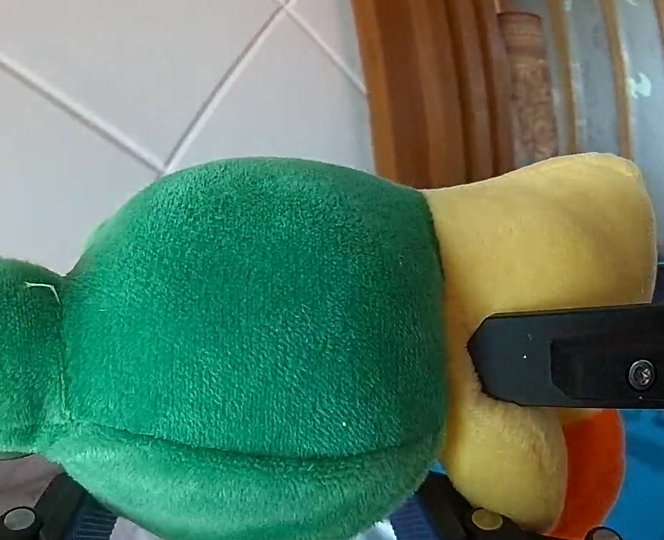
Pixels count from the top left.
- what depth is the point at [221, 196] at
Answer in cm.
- 7.6 cm or so.
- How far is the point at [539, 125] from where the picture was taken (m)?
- Roughly 1.178 m.
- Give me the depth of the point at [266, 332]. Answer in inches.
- Approximately 2.6 in.
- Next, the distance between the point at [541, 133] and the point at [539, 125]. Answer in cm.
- Straight line: 2.4 cm.
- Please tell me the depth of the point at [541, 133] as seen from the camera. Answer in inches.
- About 46.7 in.
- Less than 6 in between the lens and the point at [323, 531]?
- yes
